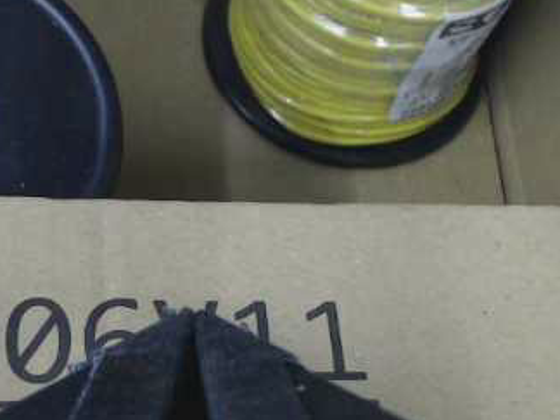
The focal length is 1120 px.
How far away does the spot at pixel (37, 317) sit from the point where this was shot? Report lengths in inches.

6.2

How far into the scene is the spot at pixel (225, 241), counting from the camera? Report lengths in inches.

6.6

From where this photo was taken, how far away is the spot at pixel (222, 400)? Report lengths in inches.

4.8

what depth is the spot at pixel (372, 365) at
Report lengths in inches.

6.3

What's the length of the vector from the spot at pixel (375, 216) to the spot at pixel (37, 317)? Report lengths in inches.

2.1

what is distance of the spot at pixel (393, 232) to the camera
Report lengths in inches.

6.7

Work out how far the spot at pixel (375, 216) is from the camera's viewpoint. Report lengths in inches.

6.8

